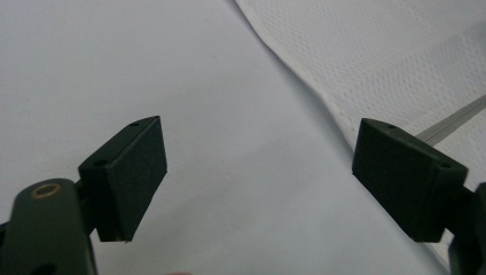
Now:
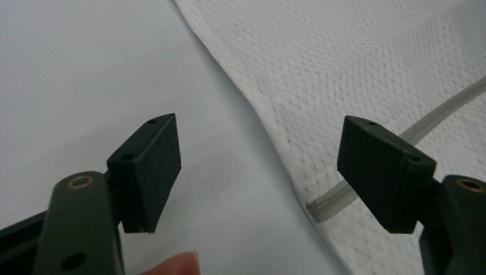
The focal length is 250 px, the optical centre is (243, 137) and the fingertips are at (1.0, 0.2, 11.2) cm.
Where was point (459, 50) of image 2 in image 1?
[482, 60]
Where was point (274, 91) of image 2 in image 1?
[331, 86]
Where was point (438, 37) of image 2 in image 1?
[463, 49]
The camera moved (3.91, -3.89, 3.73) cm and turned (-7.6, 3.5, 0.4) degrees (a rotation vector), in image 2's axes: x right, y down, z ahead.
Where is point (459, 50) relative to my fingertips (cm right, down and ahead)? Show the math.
Same point in image 1: (482, 60)
Lens distortion: small
Corrected for the turn = (482, 60) rotated by (7.6, -3.5, -0.4) degrees = (465, 26)
Disparity in y = 26 - 50 = -24 px
Pixels from centre = 26 - 137 = -111 px
Depth = (focal length · move down - pixels from centre · move ahead) / disparity = (250 · (-3.89) - (-111) · 3.73) / (-24) = (-972.5 - (-414.03)) / (-24) = -558.47 / (-24) = 23.3 cm
Right of the camera ≈ 20.4 cm
Down from the camera ≈ -8.2 cm
From the fingertips = (right, down, depth) - fingertips = (20.4, -8.2, 23.3) - (1.0, 0.2, 11.2) = (19.4, -8.4, 12.1) cm
If I closed now, would that point be between the fingertips? no
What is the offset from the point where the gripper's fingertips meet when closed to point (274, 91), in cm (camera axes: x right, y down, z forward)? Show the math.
Same point in image 1: (331, 86)
Lens distortion: small
Corrected for the turn = (331, 86) rotated by (7.6, -3.5, -0.4) degrees = (317, 51)
Disparity in x = 317 - 274 = 43 px
Pixels from centre = 317 - 243 = 74 px
Depth = (focal length · move right - pixels from centre · move ahead) / disparity = (250 · 3.91 - 74 · 3.73) / 43 = (977.5 - 276.02) / 43 = 701.48 / 43 = 16.3 cm
Right of the camera = (x - centre x) · depth / focal length = (274 - 243) · 16.3 / 250 = 2.0 cm
Down from the camera = (y - centre y) · depth / focal length = (91 - 137) · 16.3 / 250 = -3.0 cm
From the fingertips = (right, down, depth) - fingertips = (2.0, -3.0, 16.3) - (1.0, 0.2, 11.2) = (1.0, -3.2, 5.1) cm
If I closed now, would that point be between the fingertips? no
